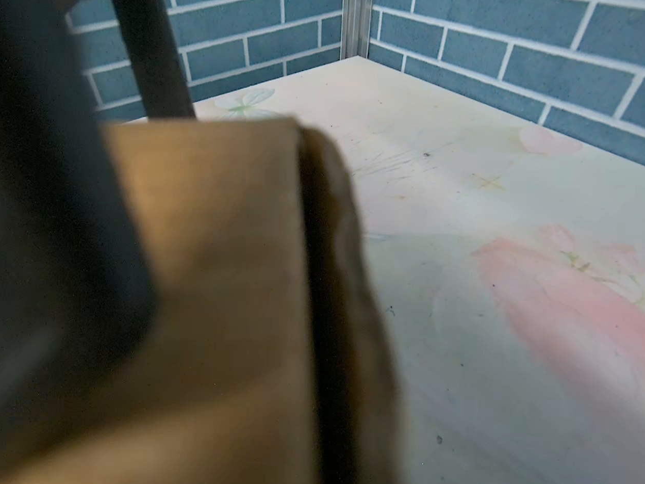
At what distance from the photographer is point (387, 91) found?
18.56 inches

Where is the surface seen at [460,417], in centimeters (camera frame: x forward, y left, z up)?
(17.2, -6.4, -7.9)

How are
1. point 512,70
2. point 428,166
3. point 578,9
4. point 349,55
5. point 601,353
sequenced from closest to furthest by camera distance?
point 601,353 → point 428,166 → point 578,9 → point 512,70 → point 349,55

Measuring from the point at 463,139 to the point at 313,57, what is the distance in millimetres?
331

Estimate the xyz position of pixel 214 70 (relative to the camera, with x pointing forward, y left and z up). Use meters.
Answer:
(0.514, 0.161, 0.231)

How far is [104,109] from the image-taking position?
448mm

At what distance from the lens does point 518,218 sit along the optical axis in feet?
0.939

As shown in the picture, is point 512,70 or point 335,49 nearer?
point 512,70

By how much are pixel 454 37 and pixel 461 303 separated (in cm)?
39.0

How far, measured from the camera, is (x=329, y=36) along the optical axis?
60.3cm

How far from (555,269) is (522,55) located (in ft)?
0.926

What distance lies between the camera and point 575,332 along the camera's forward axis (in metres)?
0.212

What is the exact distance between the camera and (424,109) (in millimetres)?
431

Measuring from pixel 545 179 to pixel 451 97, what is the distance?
17.0 centimetres

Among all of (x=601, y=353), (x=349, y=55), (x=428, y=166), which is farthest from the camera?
(x=349, y=55)

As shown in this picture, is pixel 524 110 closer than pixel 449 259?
No

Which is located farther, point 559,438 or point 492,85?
point 492,85

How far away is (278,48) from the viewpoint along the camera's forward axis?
55.9 centimetres

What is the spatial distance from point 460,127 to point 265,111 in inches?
8.47

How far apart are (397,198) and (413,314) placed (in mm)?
113

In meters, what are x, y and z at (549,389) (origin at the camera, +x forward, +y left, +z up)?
(0.185, -0.110, -0.069)

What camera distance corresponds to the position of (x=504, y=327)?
21.2 cm

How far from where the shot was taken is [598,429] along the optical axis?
0.172m
